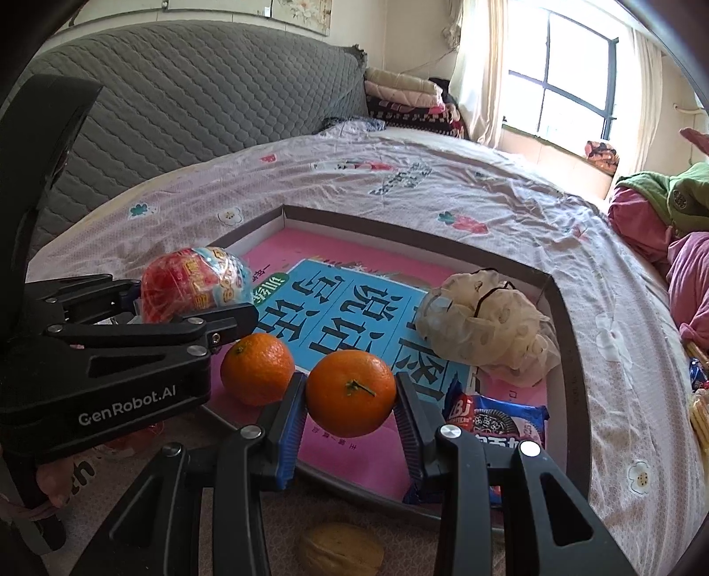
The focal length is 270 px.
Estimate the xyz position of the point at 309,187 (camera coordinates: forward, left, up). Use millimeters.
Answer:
(394, 68, 193)

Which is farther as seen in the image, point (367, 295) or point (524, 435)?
point (367, 295)

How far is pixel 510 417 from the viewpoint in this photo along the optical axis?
0.348 ft

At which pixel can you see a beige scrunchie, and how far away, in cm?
[483, 328], 14.3 cm

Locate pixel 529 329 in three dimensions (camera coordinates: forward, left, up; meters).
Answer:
(0.132, -0.102, -0.011)

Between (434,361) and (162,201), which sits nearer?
(434,361)

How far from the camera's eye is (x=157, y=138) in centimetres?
48.4

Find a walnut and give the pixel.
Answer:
(341, 550)

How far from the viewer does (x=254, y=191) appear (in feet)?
1.259

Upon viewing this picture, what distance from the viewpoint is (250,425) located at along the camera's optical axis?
8.0 cm

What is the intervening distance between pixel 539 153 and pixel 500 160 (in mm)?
1693

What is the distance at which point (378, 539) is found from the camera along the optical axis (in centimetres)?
8.2

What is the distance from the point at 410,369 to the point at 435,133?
1.852m

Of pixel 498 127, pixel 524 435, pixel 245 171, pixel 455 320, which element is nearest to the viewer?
pixel 524 435

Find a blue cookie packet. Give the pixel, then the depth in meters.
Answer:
[501, 421], 0.106 meters

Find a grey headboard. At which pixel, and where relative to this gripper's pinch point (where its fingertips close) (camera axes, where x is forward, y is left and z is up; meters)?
(200,111), offset (0.435, 0.464, 0.642)

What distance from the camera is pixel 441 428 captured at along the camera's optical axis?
76 millimetres

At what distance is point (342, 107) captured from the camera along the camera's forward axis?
1.198m

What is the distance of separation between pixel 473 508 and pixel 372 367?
0.067 m

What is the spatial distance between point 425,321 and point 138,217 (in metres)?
0.472

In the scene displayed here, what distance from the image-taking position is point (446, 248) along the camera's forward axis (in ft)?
0.818
